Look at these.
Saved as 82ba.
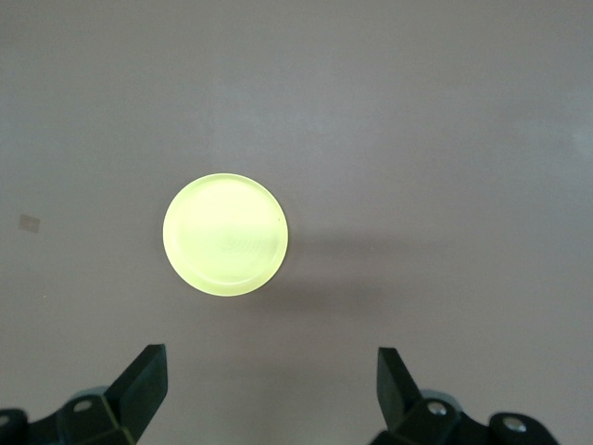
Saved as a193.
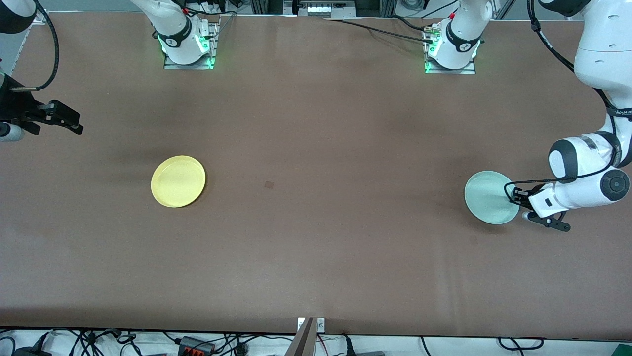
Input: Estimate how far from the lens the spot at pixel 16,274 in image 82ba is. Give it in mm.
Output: 553
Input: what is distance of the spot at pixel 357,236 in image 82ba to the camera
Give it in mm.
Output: 552
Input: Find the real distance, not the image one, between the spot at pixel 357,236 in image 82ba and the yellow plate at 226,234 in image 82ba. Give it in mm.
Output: 200
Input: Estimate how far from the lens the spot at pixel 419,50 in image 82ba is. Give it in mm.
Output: 520
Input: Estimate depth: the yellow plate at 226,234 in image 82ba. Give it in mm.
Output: 546
